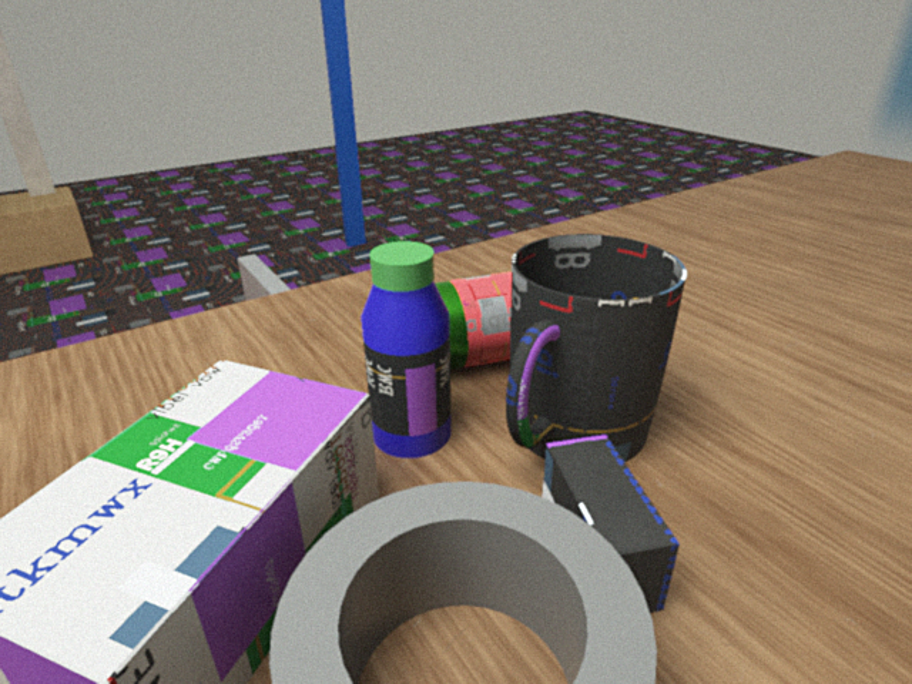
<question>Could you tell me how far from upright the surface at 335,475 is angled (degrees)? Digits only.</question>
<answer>0</answer>
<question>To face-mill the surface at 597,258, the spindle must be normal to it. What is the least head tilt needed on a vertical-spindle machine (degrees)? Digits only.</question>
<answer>89</answer>
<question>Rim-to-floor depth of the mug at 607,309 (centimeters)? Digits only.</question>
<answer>9</answer>
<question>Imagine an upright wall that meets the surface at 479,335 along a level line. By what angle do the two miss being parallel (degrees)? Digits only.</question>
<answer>11</answer>
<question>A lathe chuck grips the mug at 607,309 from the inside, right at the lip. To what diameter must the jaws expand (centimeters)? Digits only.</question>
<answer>8</answer>
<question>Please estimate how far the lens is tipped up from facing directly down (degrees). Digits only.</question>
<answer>60</answer>
